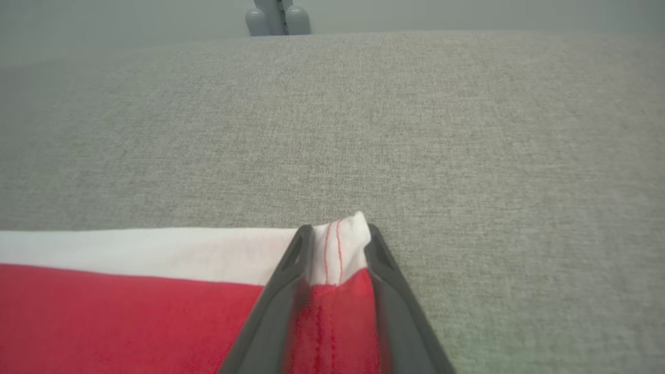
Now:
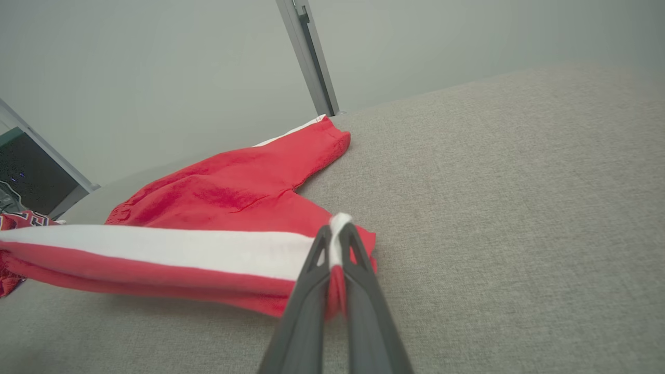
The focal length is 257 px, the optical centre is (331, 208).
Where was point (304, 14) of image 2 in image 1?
out of view
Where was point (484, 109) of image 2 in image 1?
[613, 188]
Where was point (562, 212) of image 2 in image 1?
out of view
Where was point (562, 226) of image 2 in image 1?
out of view
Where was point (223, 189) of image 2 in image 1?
out of view
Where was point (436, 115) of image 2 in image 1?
[475, 157]
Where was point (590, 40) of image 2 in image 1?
out of view
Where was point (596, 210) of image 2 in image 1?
out of view
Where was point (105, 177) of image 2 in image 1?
out of view
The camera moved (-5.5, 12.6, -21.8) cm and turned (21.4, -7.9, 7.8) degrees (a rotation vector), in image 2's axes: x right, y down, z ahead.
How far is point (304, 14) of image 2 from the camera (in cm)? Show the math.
Match in image 1: out of view, so can't triangulate
Estimated depth ≈ 59.2 cm
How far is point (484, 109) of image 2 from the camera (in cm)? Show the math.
Match in image 1: (613, 188)
Lens distortion: too large to triangulate
Estimated depth ≈ 29.8 cm
